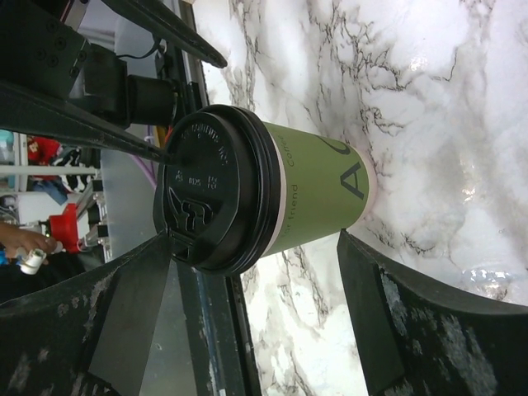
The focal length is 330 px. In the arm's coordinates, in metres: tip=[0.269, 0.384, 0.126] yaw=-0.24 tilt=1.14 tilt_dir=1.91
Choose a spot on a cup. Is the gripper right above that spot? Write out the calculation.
Cup: pixel (253, 189)
Spot straight below the gripper: (253, 242)
Error right in the image ≈ 0.005 m
Error up in the image ≈ 0.024 m
Image right, in the arm's axes = (cos(yaw), sin(yaw)) = (cos(-0.24), sin(-0.24)) = (0.971, -0.238)
Image up, in the arm's axes = (-sin(yaw), cos(yaw)) = (0.238, 0.971)
Move = error right × image right + error up × image up = 0.005 × (0.971, -0.238) + 0.024 × (0.238, 0.971) = (0.011, 0.022) m
Goal = tip + move = (0.269, 0.384) + (0.011, 0.022) = (0.280, 0.406) m
Length of the move = √(0.011² + 0.022²) = 0.025 m
Lined up (within 0.02 m)? 0.025 ≥ 0.02, so no
